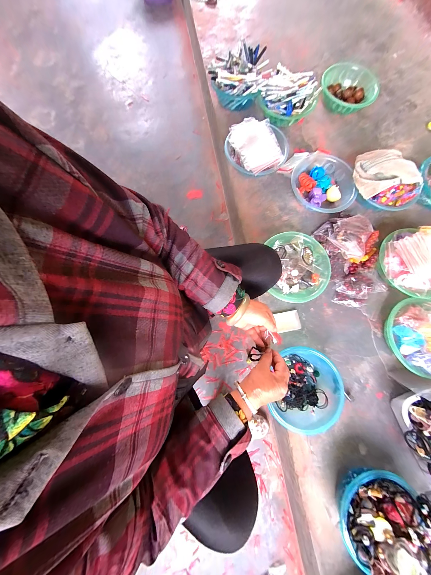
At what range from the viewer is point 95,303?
16.3 cm

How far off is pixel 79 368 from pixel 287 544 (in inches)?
42.71

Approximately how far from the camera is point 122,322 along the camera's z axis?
0.19m

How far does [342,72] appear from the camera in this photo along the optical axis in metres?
0.79

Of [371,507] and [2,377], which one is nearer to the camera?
[2,377]

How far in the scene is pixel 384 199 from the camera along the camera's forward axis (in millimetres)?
648

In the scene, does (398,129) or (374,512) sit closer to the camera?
(374,512)

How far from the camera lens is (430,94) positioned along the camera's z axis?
0.86 metres

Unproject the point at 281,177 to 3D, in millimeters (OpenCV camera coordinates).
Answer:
(273, -453, 759)

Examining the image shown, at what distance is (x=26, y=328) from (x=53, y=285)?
0.04 m

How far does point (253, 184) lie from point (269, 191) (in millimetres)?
70

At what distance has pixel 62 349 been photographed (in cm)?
12.7

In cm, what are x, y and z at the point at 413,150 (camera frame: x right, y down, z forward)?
(83.8, -58.1, 77.9)

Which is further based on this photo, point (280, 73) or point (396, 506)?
point (280, 73)

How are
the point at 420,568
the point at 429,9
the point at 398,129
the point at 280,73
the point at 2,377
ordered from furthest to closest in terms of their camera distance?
the point at 429,9
the point at 398,129
the point at 280,73
the point at 420,568
the point at 2,377

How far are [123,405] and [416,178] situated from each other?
1.01 metres

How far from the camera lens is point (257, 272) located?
40.7cm

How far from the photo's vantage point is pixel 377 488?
1.550 feet

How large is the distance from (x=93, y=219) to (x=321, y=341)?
0.71 meters

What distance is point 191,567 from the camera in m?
0.65

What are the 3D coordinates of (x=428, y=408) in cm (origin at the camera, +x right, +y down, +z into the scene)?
(58.6, 33.3, 50.5)

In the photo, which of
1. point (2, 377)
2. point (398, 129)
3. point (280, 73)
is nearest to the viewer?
point (2, 377)

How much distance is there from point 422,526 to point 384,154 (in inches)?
41.33
